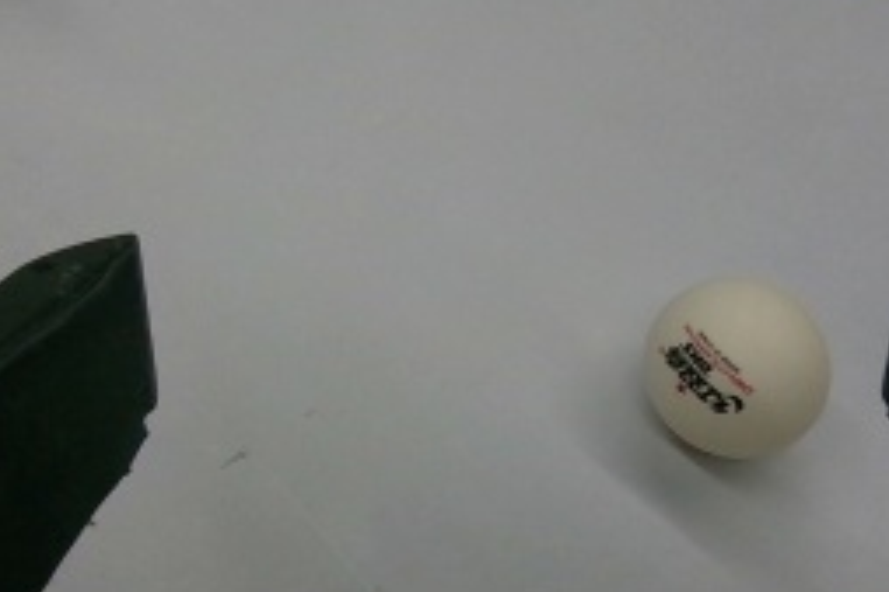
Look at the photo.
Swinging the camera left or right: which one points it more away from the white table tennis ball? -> left
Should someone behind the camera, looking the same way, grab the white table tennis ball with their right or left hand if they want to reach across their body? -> left
